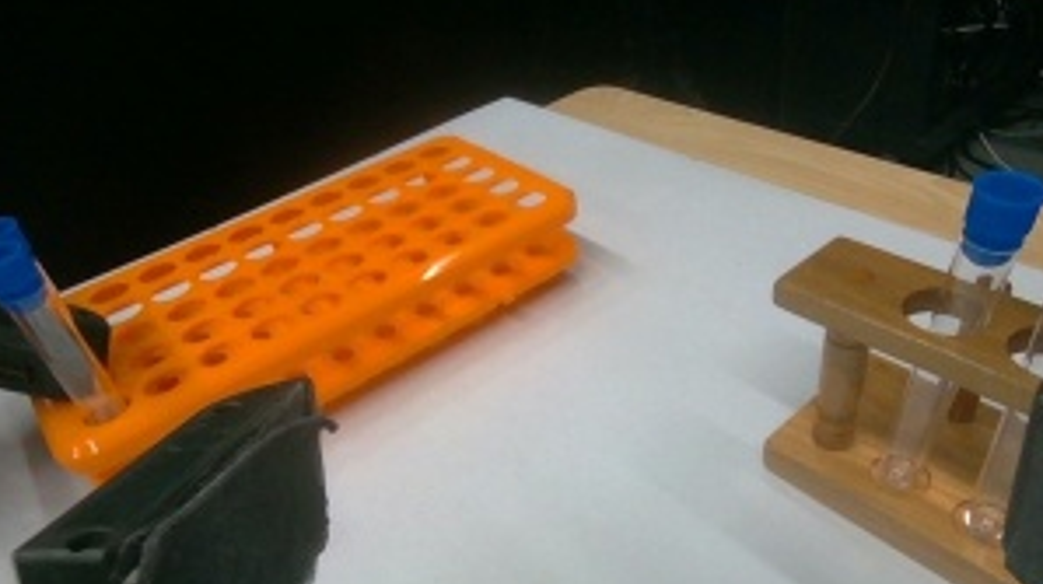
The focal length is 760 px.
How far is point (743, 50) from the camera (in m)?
1.488
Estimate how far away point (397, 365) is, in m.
0.363
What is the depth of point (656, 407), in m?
0.321
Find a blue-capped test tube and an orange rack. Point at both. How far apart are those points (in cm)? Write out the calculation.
Blue-capped test tube: at (1006, 194), depth ~ 18.0 cm
Orange rack: at (323, 288), depth ~ 33.2 cm
Difference across the image ~ 21.4 cm
Depth difference = 33.2 - 18.0 = 15.2 cm
Distance = sqrt(difference across the image**2 + depth difference**2) = sqrt(21.4**2 + 15.2**2) = 26.2 cm
